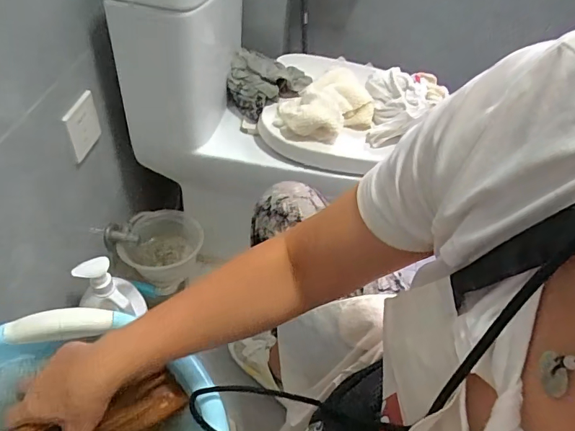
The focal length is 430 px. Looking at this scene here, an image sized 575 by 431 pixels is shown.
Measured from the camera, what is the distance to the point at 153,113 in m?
0.983

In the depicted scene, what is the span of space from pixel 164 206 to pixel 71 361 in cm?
58.5

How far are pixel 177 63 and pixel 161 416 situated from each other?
693 millimetres

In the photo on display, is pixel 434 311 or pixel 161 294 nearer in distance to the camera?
pixel 434 311

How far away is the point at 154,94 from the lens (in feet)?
3.115

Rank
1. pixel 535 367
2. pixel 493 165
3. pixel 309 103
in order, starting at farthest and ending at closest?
pixel 309 103 > pixel 493 165 > pixel 535 367

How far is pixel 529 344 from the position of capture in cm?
22.6

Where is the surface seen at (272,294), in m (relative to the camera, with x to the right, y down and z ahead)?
(-0.014, 0.073, 0.400)

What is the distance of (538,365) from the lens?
0.216m

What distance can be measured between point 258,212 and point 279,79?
342 mm

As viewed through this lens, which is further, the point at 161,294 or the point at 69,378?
the point at 161,294

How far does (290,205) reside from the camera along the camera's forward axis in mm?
620

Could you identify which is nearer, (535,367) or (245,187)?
(535,367)

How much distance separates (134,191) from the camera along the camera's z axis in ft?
3.017

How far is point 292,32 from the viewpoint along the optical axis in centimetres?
134.6

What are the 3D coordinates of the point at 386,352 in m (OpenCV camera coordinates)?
(0.079, 0.110, 0.344)

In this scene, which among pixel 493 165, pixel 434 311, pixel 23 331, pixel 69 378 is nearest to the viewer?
pixel 493 165

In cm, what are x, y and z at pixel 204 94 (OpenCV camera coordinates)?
(-18.9, -27.5, 98.6)

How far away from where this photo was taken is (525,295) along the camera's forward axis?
20.4 cm

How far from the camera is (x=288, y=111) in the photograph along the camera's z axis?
0.813 m

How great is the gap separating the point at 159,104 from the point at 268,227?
50.7 centimetres

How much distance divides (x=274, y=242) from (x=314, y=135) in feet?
1.470

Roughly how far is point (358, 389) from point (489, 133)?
27.6cm
